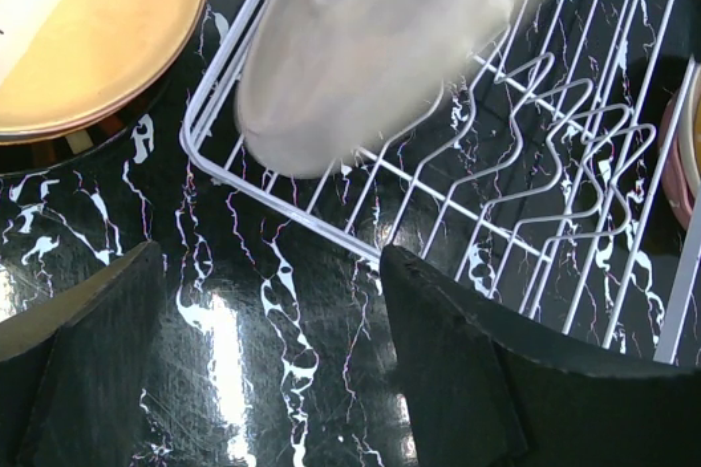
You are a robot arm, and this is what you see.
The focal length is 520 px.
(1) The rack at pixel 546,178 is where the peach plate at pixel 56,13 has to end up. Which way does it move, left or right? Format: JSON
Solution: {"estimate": "right"}
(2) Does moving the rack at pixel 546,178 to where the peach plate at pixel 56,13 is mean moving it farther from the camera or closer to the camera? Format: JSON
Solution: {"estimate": "closer"}
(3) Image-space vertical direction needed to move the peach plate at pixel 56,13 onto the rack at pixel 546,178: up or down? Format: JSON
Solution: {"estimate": "down"}
